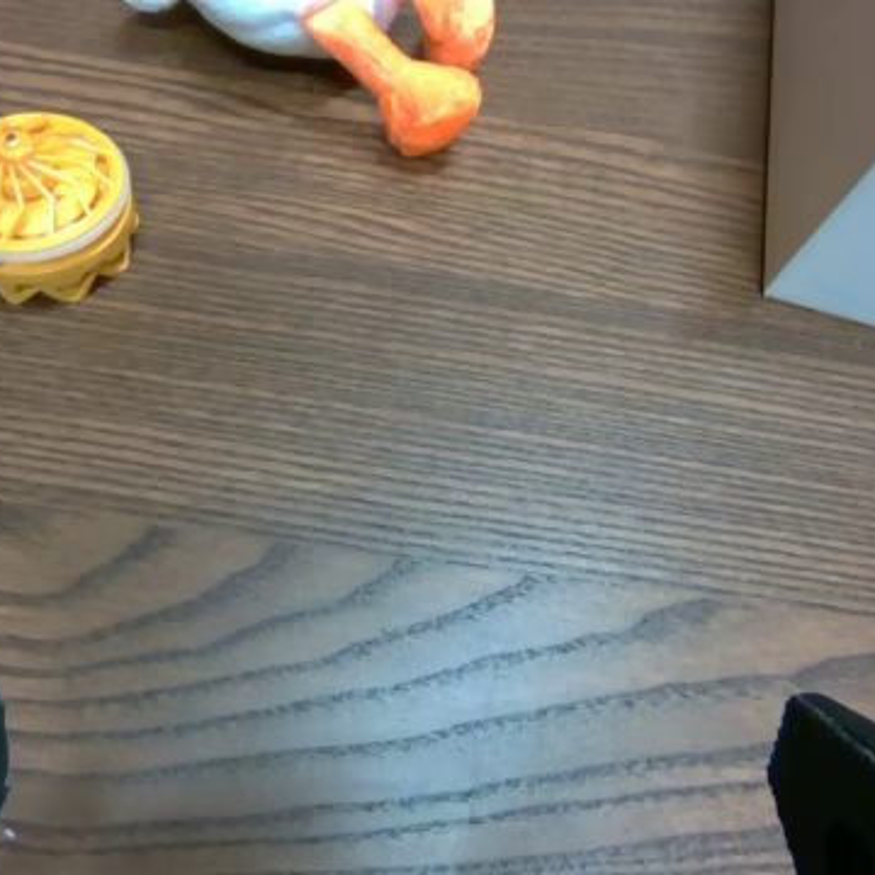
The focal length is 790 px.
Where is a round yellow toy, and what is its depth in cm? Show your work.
Position in the image: (32, 207)
Endpoints: (28, 114), (36, 294)
Span in pixels = sqrt((36 - 28)^2 + (294 - 114)^2) = 180 px
Physical span: about 5.0 cm
Depth = focal length * physical span / span in pixels = 790 * 5.0 / 180 = 21.9 cm
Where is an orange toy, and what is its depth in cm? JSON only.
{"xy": [426, 88], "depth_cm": 23.7}
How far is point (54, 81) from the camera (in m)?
0.257
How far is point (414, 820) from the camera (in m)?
0.172
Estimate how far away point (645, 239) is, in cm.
25.6
